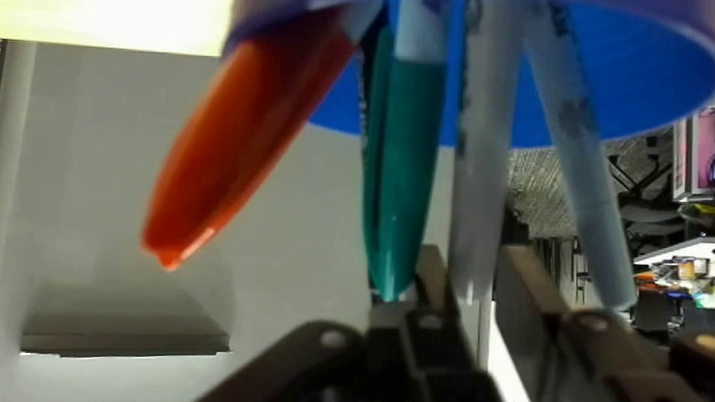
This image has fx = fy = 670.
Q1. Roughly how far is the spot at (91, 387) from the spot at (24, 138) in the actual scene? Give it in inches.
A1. 17.9 in

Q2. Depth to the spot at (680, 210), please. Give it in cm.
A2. 315.7 cm

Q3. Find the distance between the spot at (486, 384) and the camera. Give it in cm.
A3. 9.9 cm

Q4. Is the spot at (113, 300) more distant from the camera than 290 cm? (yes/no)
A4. no

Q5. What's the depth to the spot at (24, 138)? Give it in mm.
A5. 1158 mm

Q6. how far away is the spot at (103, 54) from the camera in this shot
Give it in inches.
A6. 49.4 in

